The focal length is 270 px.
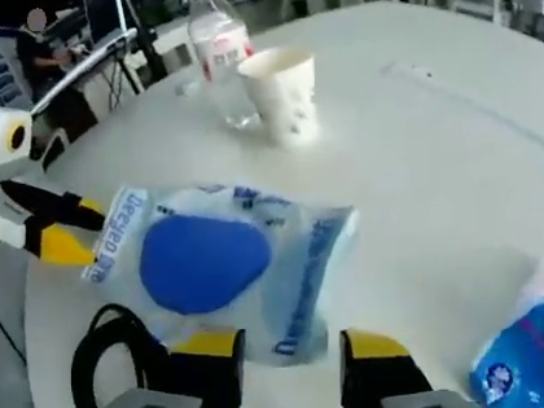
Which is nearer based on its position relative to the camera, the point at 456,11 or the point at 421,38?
the point at 421,38

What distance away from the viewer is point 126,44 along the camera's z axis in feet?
1.41

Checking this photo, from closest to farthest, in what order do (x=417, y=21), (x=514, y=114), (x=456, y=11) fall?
(x=514, y=114) → (x=417, y=21) → (x=456, y=11)

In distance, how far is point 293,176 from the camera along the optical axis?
22.8 centimetres

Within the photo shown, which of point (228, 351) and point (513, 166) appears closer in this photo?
point (228, 351)

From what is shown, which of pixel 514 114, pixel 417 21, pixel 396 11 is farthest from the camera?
pixel 396 11

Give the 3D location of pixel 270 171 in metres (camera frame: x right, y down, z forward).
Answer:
(-0.002, -0.028, 0.241)

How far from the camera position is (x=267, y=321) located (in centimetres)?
14.3

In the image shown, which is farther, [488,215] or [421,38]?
[421,38]

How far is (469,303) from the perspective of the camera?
12.1cm

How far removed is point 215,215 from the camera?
0.705ft

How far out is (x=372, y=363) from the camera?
0.242ft

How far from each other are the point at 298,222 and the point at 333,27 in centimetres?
57.1

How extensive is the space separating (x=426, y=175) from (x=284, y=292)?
0.14 metres

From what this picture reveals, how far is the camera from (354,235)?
176mm

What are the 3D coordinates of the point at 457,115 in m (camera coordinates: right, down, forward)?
(0.194, -0.095, 0.230)

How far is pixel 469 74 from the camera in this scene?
285 millimetres

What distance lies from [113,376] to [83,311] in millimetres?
76

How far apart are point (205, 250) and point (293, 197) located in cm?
7.8

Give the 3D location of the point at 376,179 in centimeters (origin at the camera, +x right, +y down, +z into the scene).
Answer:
(8.1, -2.0, 20.3)

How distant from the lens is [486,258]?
0.13 metres

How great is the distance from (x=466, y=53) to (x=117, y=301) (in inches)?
23.40

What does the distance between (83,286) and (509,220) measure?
0.37 metres
